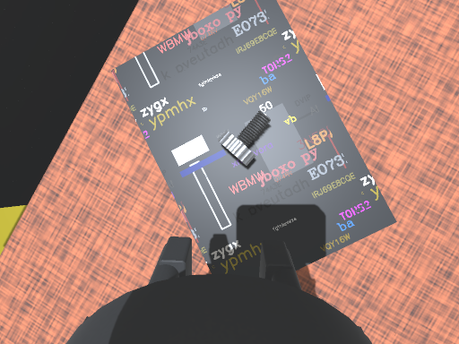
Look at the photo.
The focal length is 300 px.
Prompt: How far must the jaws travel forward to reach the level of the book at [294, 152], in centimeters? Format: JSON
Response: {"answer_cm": 10.7}

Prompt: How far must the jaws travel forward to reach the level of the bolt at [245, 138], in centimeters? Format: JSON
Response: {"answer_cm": 9.6}

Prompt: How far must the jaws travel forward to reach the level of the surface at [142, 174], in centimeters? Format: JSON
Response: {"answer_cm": 13.7}

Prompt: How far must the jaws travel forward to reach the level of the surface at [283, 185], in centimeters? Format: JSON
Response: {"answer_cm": 10.0}

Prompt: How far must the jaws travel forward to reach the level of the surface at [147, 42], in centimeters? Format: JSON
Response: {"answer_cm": 17.3}

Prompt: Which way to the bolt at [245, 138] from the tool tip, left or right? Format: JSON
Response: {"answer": "right"}

